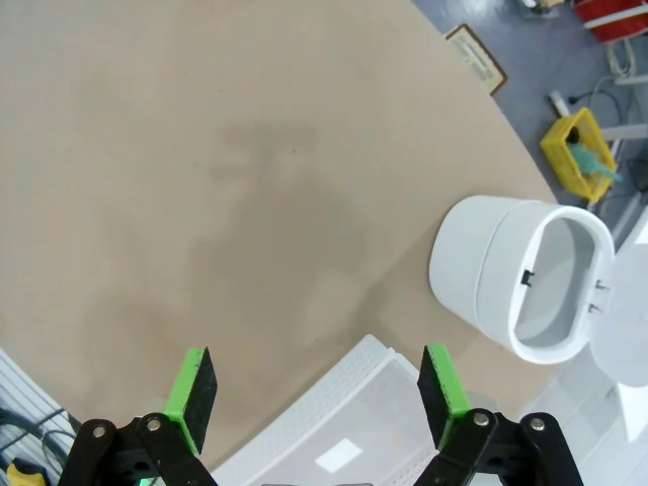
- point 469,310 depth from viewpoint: 296 mm
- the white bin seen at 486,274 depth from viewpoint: 271 mm
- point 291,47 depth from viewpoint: 305 mm
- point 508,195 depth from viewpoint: 378 mm
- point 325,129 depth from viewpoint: 327 mm
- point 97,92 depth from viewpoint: 276 mm
